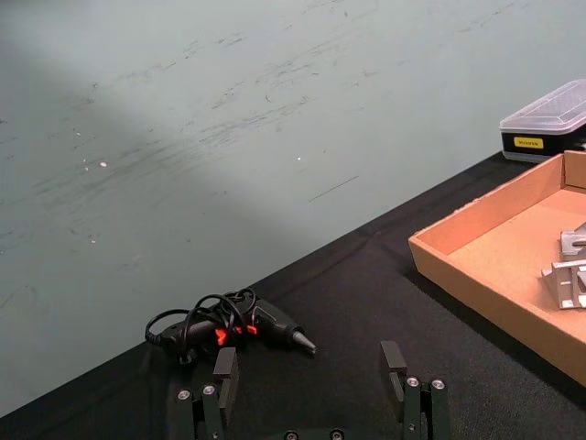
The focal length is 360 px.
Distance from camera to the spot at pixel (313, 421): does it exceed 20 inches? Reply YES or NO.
NO.

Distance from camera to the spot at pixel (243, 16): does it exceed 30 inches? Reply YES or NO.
NO.

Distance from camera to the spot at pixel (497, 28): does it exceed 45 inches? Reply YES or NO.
NO.

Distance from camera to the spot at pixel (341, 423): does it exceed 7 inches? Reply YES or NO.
YES.

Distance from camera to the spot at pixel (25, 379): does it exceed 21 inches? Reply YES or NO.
YES.

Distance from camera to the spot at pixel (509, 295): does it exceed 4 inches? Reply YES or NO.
YES.

